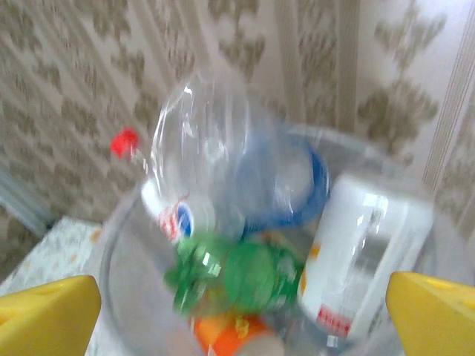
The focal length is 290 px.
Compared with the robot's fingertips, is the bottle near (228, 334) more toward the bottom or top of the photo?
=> Bottom.
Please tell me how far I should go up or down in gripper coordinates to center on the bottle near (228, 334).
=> 12.4 centimeters down.
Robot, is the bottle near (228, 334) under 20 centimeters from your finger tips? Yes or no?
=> Yes.
